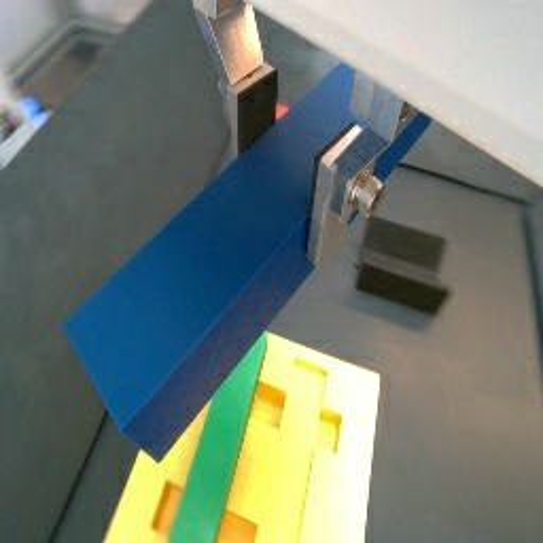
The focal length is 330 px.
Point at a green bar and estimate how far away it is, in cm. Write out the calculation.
Pixel: (200, 514)
Endpoints: (201, 434), (240, 446)
Size in the image = √((240 − 201)² + (446 − 434)²) = 41 px
True size ≈ 3.8 cm
Distance from the camera = focal length × true size ÷ size in the image = 330 × 3.8 ÷ 41 = 30.6 cm
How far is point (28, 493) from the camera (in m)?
0.33
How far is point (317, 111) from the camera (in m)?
0.17
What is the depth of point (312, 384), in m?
0.38
